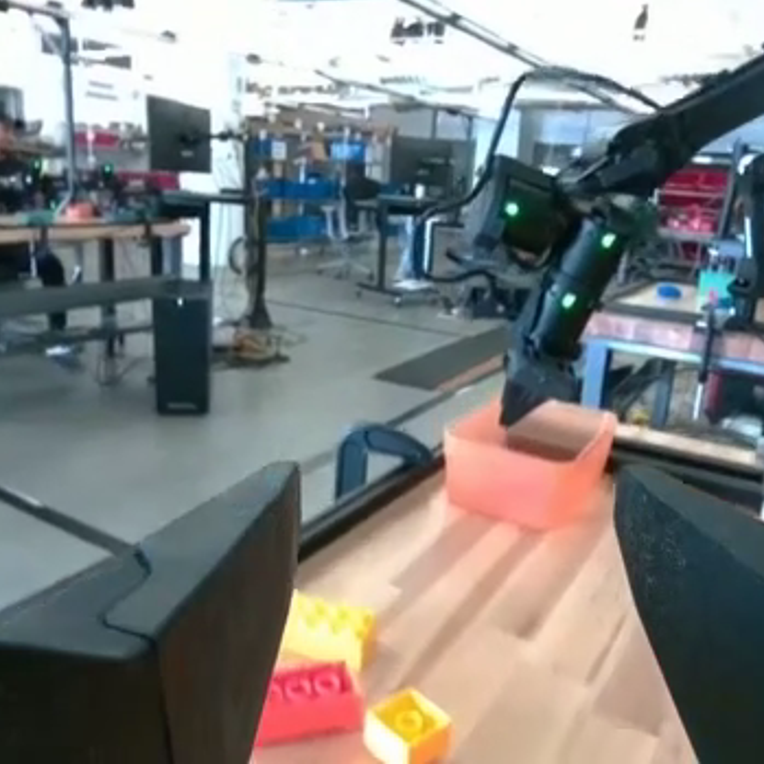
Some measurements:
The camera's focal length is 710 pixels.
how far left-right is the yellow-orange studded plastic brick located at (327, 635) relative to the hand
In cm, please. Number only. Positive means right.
-6.2
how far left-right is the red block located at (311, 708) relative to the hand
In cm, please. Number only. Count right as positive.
-6.2
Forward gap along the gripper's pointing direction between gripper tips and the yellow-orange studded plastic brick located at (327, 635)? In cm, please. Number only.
26.8
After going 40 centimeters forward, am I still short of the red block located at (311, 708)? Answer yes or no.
no
